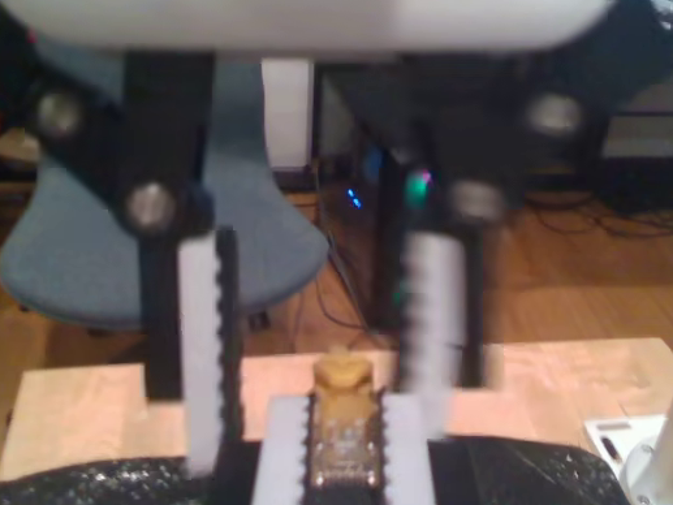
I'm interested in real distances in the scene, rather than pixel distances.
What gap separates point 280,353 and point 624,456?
1206 mm

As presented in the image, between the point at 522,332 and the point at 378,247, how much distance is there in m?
0.47

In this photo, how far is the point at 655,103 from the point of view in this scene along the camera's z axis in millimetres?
2435

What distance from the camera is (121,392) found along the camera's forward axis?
0.69 meters

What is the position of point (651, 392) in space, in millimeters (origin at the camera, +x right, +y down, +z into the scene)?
(296, 131, 747)

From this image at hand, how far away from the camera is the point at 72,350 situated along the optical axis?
1768 millimetres

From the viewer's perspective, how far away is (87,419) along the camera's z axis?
0.66m

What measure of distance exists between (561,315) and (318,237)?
92.4 cm

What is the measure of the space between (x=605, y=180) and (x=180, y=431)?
2.23 metres

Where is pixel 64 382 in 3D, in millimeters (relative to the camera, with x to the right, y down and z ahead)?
(-234, 111, 698)

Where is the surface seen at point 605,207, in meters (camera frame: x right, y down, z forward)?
(0.868, -0.145, 2.543)

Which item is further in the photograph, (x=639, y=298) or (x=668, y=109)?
(x=668, y=109)

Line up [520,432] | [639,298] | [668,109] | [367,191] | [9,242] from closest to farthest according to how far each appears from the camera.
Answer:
[520,432] < [9,242] < [367,191] < [639,298] < [668,109]

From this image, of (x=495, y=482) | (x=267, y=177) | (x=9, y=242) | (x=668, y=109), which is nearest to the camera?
(x=495, y=482)

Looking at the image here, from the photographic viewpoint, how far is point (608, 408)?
72.4cm

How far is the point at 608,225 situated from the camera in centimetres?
244.5

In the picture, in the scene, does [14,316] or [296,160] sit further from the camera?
[296,160]

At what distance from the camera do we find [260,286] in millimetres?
1268

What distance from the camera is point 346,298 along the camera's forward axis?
199.6 centimetres

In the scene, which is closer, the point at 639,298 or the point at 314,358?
the point at 314,358

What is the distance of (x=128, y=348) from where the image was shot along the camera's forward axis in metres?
1.79

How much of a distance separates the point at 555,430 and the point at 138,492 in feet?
1.21

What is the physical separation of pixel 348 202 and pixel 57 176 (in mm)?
723
